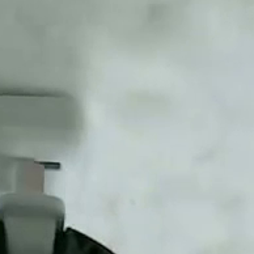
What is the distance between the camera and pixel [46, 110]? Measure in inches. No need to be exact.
around 6 inches
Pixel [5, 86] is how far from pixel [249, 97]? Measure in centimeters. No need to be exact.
around 6 centimeters
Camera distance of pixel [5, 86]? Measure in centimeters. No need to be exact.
around 16 centimeters
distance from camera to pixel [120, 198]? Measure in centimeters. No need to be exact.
around 17 centimeters
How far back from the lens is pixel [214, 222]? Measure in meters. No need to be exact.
around 0.18 meters
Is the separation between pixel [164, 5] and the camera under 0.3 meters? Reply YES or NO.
YES
